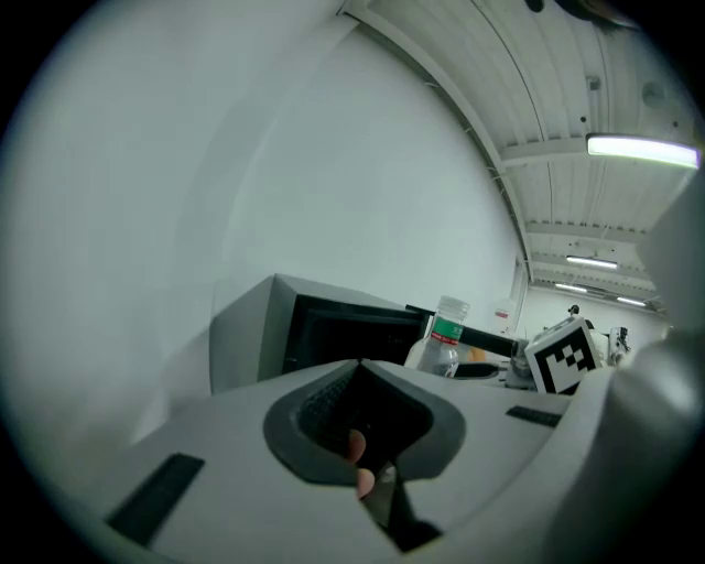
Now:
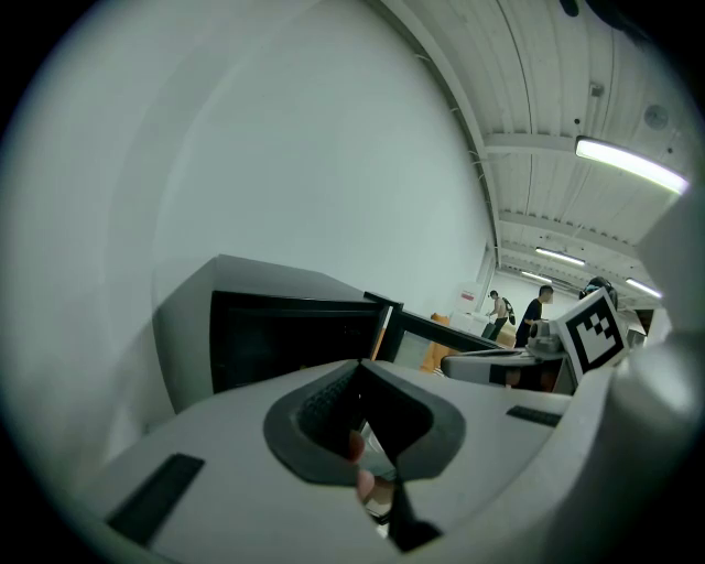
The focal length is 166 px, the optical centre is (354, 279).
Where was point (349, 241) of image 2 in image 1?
[386, 263]
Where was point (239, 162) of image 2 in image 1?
[291, 195]
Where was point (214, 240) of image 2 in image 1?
[270, 261]
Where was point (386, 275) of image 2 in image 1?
[419, 294]
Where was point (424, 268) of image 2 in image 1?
[456, 286]
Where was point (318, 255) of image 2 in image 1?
[359, 275]
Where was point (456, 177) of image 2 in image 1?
[478, 195]
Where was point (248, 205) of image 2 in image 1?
[300, 232]
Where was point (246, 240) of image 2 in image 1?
[298, 262]
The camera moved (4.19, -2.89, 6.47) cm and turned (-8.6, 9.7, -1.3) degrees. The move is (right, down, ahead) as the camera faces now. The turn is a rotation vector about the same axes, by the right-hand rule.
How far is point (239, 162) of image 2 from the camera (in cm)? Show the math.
In image 1: (291, 195)
Lens distortion: too large to triangulate
Depth by eye ≈ 37.1 cm
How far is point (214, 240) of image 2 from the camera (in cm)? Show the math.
In image 1: (270, 261)
Lens distortion: too large to triangulate
Depth by eye ≈ 39.7 cm
